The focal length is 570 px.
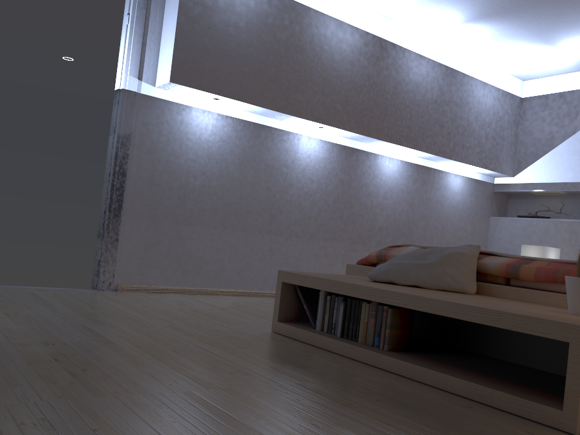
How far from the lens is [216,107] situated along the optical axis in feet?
13.4

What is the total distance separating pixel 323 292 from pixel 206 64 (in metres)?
1.92

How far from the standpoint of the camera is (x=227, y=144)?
414 cm

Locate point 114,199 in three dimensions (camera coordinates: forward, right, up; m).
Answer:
(3.64, -1.13, 0.12)

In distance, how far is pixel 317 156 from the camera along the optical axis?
15.2 feet

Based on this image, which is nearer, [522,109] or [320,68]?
[320,68]

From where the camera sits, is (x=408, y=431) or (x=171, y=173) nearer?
(x=408, y=431)

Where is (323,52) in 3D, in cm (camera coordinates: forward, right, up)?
(436, 26, 126)

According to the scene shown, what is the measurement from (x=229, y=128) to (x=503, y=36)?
8.28 feet

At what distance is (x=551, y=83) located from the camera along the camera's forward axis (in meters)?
5.71

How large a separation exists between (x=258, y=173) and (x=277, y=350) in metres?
2.19

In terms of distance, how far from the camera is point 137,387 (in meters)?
1.56

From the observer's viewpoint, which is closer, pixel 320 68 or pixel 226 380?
pixel 226 380

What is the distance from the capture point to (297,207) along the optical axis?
4.53 m

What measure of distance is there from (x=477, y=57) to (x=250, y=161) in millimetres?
2606

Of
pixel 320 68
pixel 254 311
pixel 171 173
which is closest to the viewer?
pixel 254 311

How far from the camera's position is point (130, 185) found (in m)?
3.71

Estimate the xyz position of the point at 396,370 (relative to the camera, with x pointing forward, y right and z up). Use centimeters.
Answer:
(211, 40, -57)

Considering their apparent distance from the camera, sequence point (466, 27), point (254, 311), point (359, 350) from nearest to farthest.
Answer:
point (359, 350) < point (254, 311) < point (466, 27)

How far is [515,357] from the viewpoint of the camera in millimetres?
2328

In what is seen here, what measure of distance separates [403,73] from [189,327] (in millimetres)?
3192

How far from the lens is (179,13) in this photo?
365 centimetres

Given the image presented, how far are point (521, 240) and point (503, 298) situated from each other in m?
3.55
